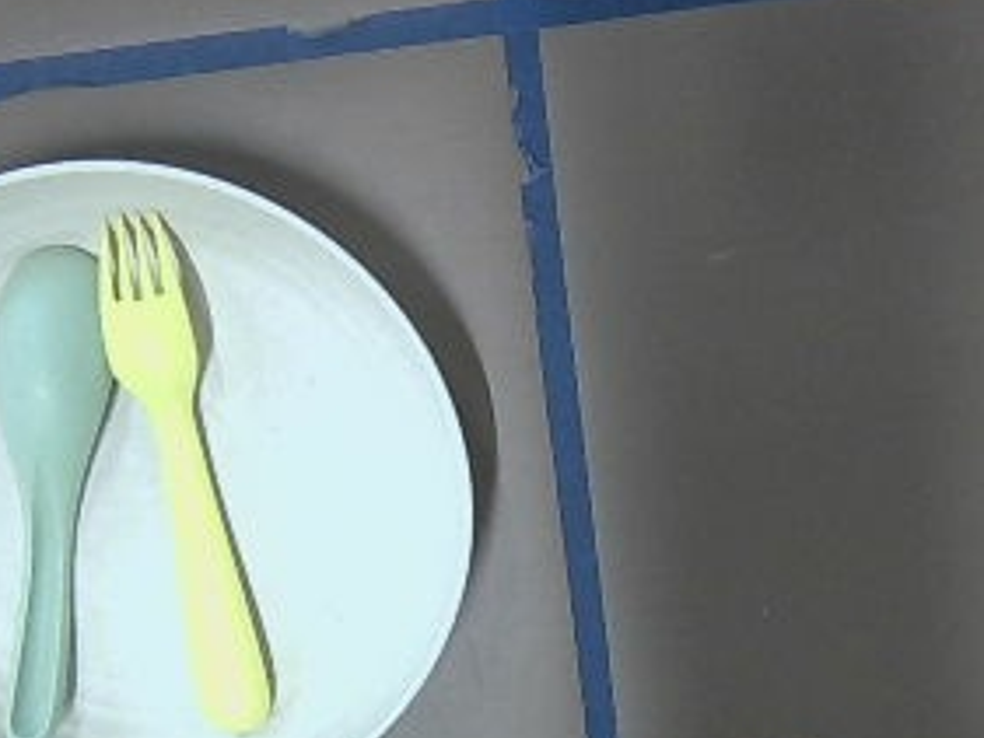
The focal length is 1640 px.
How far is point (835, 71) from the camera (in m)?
0.46
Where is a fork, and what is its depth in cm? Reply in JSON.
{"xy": [141, 274], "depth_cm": 45.9}
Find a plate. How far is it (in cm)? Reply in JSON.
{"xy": [327, 417], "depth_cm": 48.1}
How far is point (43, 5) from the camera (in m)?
0.45
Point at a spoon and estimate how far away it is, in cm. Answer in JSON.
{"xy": [47, 362], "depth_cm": 46.0}
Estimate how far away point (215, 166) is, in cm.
46.5
